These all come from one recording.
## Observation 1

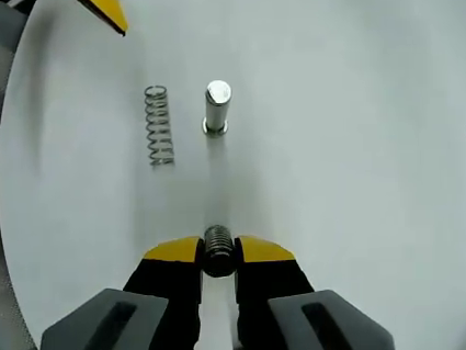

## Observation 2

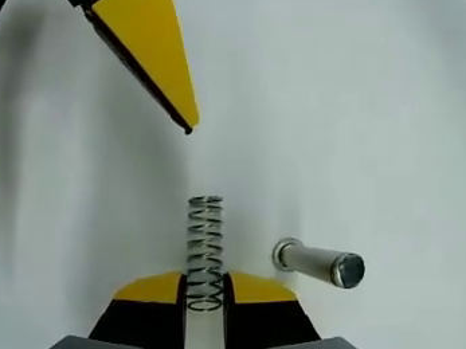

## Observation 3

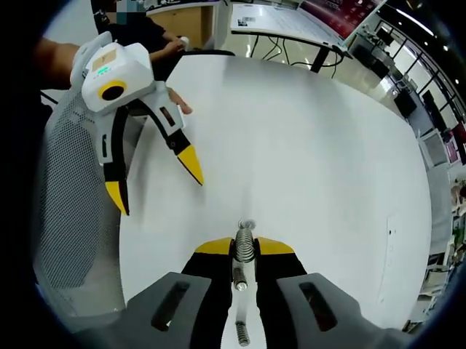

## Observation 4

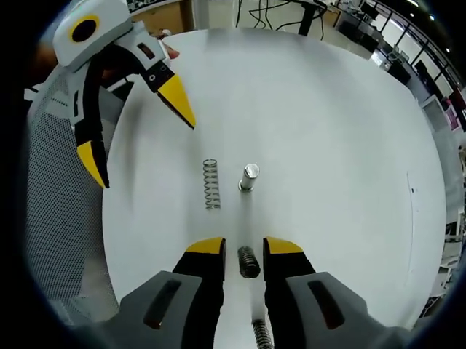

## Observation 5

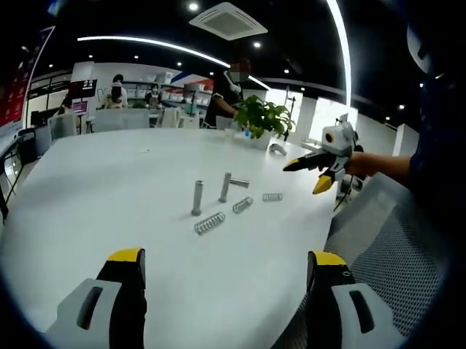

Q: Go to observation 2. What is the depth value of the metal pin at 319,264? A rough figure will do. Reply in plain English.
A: Looks like 3 in.
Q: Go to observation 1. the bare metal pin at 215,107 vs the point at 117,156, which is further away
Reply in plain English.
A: That would be the point at 117,156.
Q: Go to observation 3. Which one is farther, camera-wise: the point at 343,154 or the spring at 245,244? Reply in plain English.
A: The point at 343,154.
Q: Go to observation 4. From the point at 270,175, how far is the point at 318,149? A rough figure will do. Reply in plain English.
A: About 3 in apart.
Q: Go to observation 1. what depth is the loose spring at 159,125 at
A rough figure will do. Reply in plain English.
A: About 6 in.
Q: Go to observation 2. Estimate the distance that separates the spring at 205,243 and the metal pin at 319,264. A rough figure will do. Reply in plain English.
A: The distance is about 2 in.
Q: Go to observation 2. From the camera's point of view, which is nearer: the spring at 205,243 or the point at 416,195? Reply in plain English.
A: The spring at 205,243 is nearer.
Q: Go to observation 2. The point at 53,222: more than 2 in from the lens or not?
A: Yes
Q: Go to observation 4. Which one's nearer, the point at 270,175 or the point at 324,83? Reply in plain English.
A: the point at 270,175
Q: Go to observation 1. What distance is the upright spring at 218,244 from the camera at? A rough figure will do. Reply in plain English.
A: The depth is 5 in.
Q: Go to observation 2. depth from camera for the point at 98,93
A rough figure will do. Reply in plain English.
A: About 5 in from the camera.
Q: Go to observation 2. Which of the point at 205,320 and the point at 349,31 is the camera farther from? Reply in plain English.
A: The point at 349,31 sits farther back.
